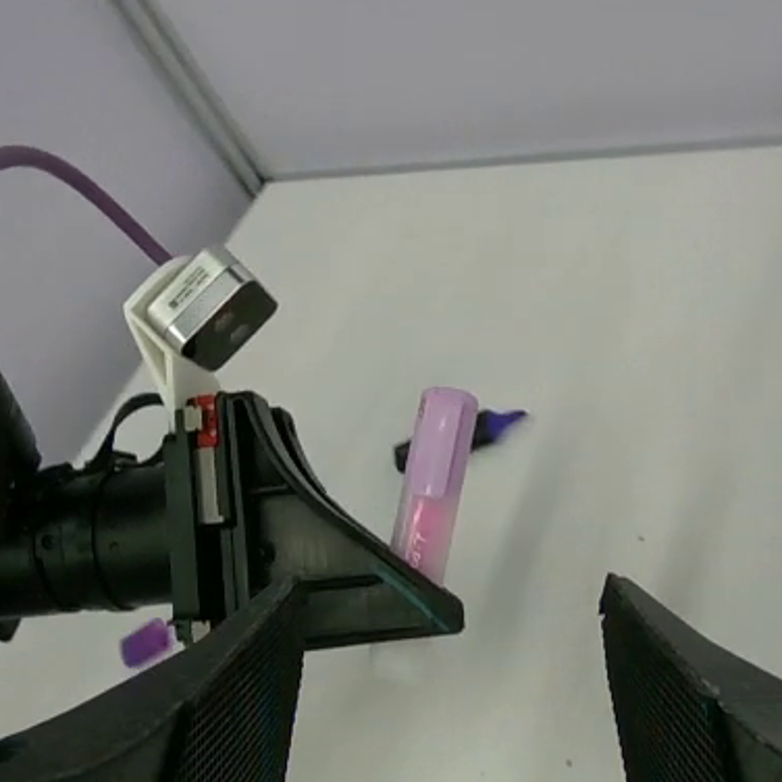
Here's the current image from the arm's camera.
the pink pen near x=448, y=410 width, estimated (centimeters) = 2.3
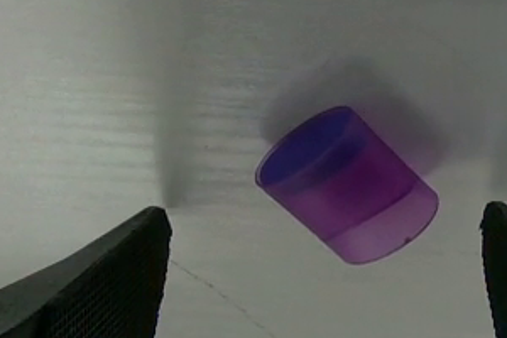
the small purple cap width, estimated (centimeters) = 2.5
